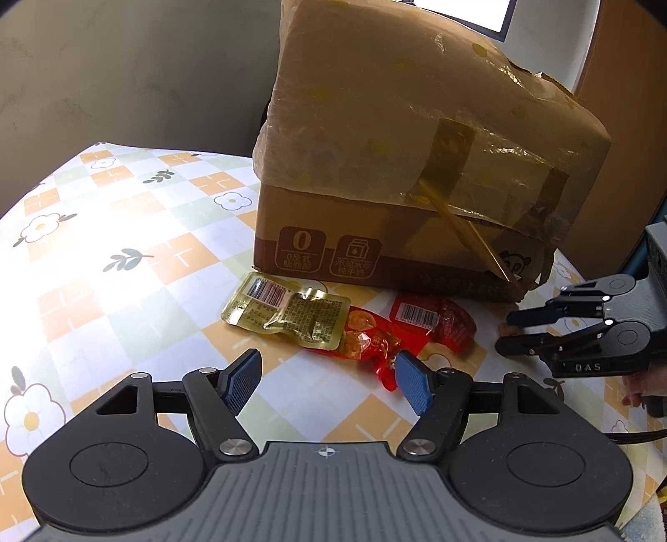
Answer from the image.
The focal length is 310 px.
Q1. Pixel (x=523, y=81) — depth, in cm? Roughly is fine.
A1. 14 cm

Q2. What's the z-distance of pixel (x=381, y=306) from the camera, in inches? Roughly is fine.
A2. 10 in

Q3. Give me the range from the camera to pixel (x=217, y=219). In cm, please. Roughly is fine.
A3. 30 cm

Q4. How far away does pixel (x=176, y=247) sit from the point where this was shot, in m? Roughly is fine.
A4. 0.26 m

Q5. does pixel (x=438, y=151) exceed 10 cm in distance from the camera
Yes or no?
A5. yes

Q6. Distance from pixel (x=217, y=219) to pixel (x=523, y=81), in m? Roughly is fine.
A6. 0.30 m

